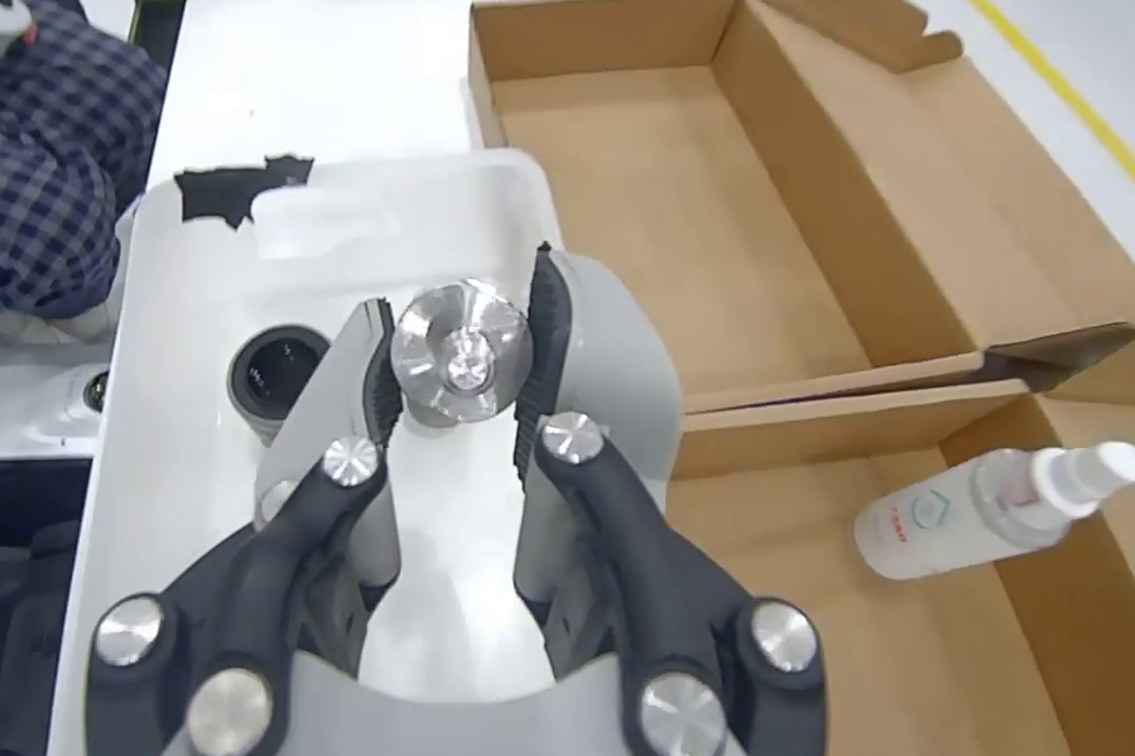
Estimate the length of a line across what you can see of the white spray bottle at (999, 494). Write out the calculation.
Real size: about 4.1 cm
Opposite edges: (988, 452), (1015, 555)
Size in pixels = sqrt((1015 - 988)^2 + (555 - 452)^2) = 106 px
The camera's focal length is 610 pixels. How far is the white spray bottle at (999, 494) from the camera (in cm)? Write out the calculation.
Distance = focal length * real size / size in pixels = 610 * 4.1 / 106 = 23.6 cm
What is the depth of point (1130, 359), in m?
0.27
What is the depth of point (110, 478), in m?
0.22
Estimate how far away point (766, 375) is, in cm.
35.4
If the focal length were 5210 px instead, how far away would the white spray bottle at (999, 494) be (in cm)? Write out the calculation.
Distance = focal length * real size / size in pixels = 5210 * 4.1 / 106 = 201.5 cm
